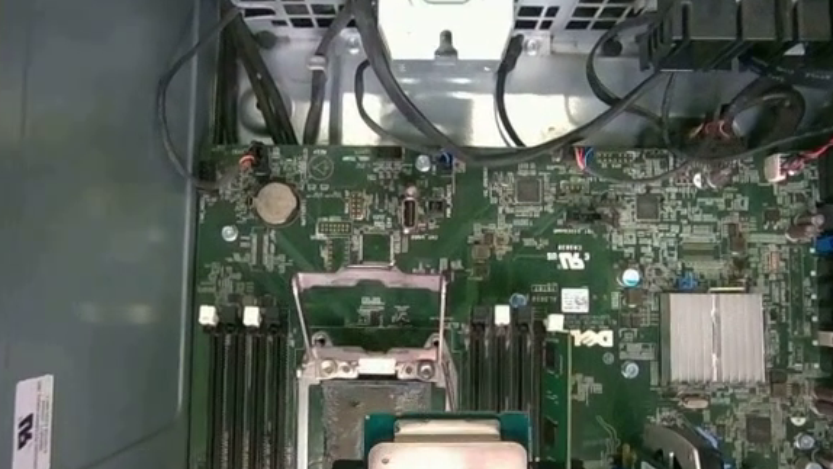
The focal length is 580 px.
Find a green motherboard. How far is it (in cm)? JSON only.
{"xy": [572, 270], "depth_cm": 27.8}
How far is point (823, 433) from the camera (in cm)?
27.1
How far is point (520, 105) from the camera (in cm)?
29.8
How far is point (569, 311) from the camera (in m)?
0.277
